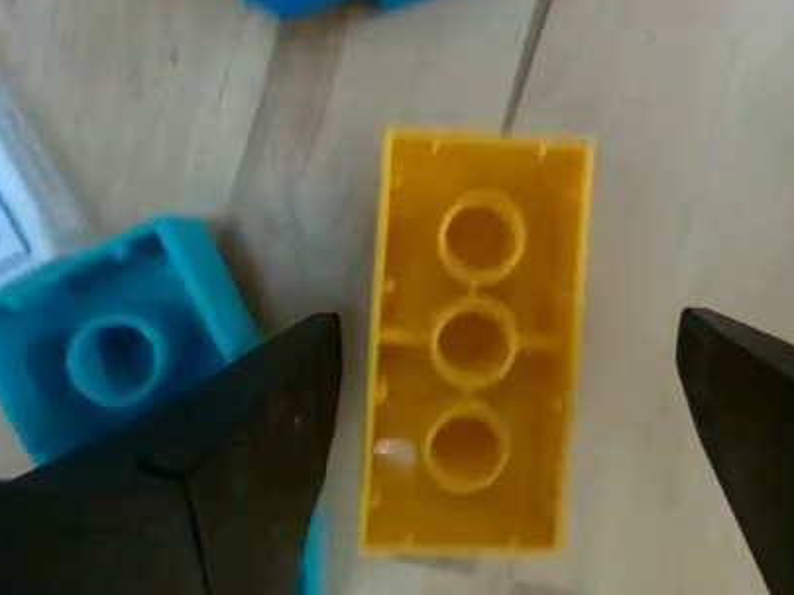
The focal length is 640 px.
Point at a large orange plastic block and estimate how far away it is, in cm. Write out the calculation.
Pixel: (482, 193)
Edges: (459, 551), (489, 136)
Size in the image = √((489 - 459)² + (551 - 136)²) = 416 px
Real size ≈ 6.4 cm
Distance from the camera = focal length · real size / size in the image = 640 · 6.4 / 416 = 9.8 cm
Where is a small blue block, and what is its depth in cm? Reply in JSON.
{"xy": [103, 332], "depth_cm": 9.4}
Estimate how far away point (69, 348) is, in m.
0.092
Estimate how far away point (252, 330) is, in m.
0.105
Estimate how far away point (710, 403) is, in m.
0.096
